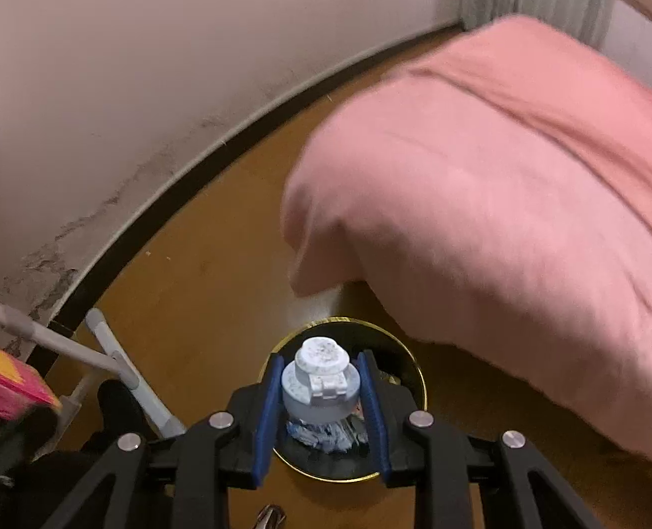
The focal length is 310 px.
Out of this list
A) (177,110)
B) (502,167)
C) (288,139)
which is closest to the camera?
(502,167)

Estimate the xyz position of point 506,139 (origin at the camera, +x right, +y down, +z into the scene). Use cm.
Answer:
(29.2, -20.9, 40.8)

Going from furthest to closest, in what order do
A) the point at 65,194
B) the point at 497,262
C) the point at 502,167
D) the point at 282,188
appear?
1. the point at 282,188
2. the point at 65,194
3. the point at 502,167
4. the point at 497,262

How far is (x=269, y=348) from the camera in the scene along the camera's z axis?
68.8 cm

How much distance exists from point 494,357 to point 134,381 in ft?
2.57

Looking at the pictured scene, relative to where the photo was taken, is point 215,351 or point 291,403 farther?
point 215,351

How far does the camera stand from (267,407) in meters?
0.08

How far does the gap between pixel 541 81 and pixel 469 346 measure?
708 millimetres

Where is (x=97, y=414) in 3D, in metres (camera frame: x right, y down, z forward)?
(-0.640, 0.402, 0.605)

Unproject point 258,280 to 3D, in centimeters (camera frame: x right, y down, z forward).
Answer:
(-17.5, 3.9, 77.9)

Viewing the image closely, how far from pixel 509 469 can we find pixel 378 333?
0.41 meters

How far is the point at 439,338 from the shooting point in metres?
0.42

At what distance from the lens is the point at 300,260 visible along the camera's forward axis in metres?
0.46

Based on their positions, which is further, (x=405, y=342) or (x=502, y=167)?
(x=405, y=342)

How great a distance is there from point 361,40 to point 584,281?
1.41 m

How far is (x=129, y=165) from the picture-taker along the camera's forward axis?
701 millimetres

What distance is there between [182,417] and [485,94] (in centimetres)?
95.5

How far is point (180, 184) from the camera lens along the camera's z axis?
2.895 ft

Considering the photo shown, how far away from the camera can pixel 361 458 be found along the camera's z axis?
0.51m

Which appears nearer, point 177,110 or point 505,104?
point 505,104

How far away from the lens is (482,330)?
354 mm

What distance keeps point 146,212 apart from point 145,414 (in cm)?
58.7

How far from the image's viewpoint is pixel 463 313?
1.125 ft
